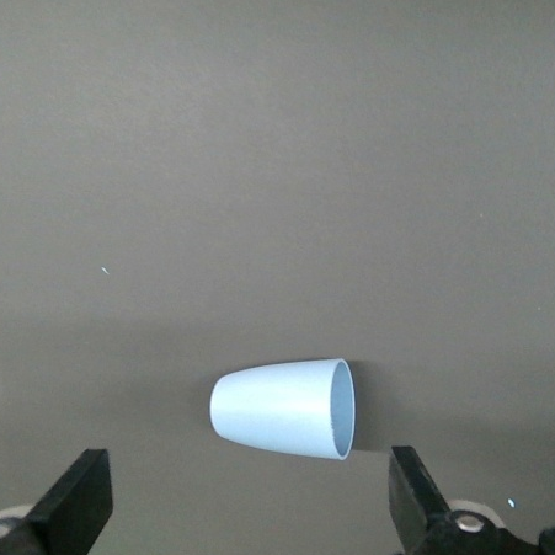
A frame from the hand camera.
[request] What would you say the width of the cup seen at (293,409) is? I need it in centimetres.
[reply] I'd put it at 6.9 centimetres.
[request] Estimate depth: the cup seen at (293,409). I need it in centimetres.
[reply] Roughly 35.5 centimetres from the viewpoint.
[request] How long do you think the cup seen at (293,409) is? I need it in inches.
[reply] Somewhere around 4.7 inches.
